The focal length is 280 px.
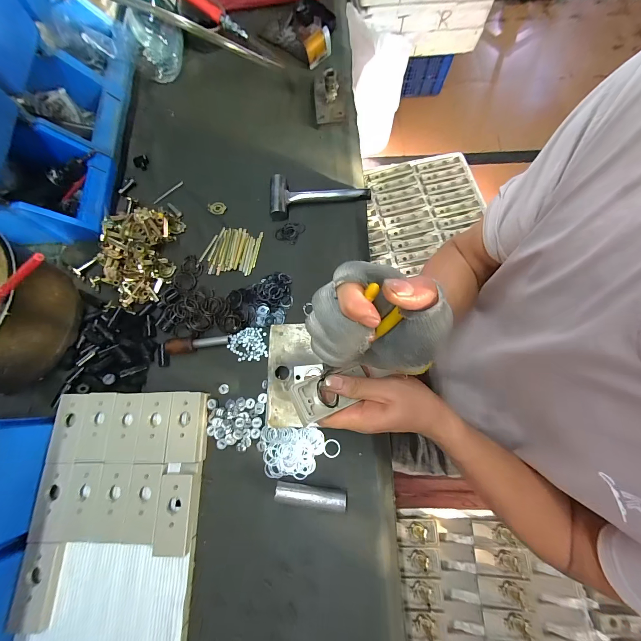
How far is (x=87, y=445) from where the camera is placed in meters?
0.399

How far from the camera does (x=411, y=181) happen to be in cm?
99.7

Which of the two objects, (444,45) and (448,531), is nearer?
(448,531)

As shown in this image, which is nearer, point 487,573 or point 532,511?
point 532,511

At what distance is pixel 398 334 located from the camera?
234 mm

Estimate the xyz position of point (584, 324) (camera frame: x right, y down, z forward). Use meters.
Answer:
(0.204, 0.003, 0.219)

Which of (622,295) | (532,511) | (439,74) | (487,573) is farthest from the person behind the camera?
(439,74)

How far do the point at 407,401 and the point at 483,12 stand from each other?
174.4cm

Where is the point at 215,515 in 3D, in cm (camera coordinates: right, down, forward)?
(-14.4, 26.9, 39.0)

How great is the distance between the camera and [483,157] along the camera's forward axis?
146.2 centimetres

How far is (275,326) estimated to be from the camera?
43.5 centimetres

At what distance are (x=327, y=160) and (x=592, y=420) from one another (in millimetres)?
529

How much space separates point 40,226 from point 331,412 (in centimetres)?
56.5

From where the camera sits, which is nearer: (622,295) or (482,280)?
(622,295)

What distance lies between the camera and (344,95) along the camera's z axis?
0.570 meters

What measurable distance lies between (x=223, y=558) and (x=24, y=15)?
33.33 inches

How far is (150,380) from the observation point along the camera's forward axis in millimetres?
443

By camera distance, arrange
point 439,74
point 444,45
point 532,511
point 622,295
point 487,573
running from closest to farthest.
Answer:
point 622,295 < point 532,511 < point 487,573 < point 444,45 < point 439,74

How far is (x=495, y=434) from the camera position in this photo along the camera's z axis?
0.391m

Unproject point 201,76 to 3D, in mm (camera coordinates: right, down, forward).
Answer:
(-262, -537, 623)

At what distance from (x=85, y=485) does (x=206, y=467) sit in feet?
0.527

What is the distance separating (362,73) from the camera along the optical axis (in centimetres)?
110.9

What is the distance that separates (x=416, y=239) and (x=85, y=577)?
1.035 meters
